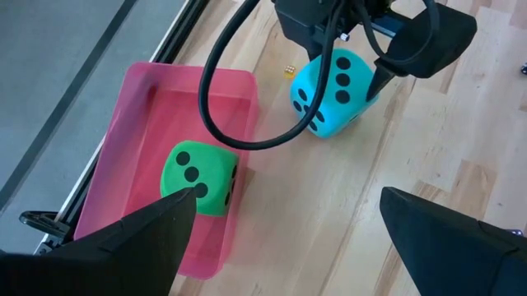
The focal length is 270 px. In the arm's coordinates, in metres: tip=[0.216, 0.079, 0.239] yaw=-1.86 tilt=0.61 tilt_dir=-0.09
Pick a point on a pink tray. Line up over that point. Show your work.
Pink tray: at (156, 119)
Where the gripper would land: (300, 211)
Gap right in the image ≈ -0.218 m
Gap up in the image ≈ 0.142 m
Image right, in the arm's axes = (cos(yaw), sin(yaw)) = (cos(-1.86), sin(-1.86)) = (-0.285, -0.958)
Image up, in the arm's axes = (-sin(yaw), cos(yaw)) = (0.958, -0.285)
Move = gap right * image right + gap up * image up = -0.218 * (-0.285, -0.958) + 0.142 * (0.958, -0.285) = (0.198, 0.168) m
New position = tip + move = (0.216, 0.079) + (0.198, 0.168) = (0.414, 0.247) m
Length of the move = sqrt(0.198^2 + 0.168^2) = 0.260 m
Already lined up (within 0.02 m)? 0.260 >= 0.02, so no
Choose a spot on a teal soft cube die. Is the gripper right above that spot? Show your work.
Teal soft cube die: at (344, 104)
Where the gripper would land: (300, 211)
Gap right in the image ≈ 0.054 m
Gap up in the image ≈ 0.116 m
Image right, in the arm's axes = (cos(yaw), sin(yaw)) = (cos(-1.86), sin(-1.86)) = (-0.285, -0.958)
Image up, in the arm's axes = (-sin(yaw), cos(yaw)) = (0.958, -0.285)
Move = gap right * image right + gap up * image up = 0.054 * (-0.285, -0.958) + 0.116 * (0.958, -0.285) = (0.096, -0.085) m
New position = tip + move = (0.216, 0.079) + (0.096, -0.085) = (0.312, -0.006) m
Length of the move = sqrt(0.096^2 + (-0.085)^2) = 0.128 m
Lined up (within 0.02 m)? 0.128 >= 0.02, so no
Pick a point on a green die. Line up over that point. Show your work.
Green die: at (200, 164)
Where the gripper would land: (300, 211)
Gap right in the image ≈ -0.110 m
Gap up in the image ≈ 0.051 m
Image right, in the arm's axes = (cos(yaw), sin(yaw)) = (cos(-1.86), sin(-1.86)) = (-0.285, -0.958)
Image up, in the arm's axes = (-sin(yaw), cos(yaw)) = (0.958, -0.285)
Move = gap right * image right + gap up * image up = -0.110 * (-0.285, -0.958) + 0.051 * (0.958, -0.285) = (0.080, 0.091) m
New position = tip + move = (0.216, 0.079) + (0.080, 0.091) = (0.296, 0.170) m
Length of the move = sqrt(0.080^2 + 0.091^2) = 0.121 m
Already lined up (within 0.02 m)? 0.121 >= 0.02, so no
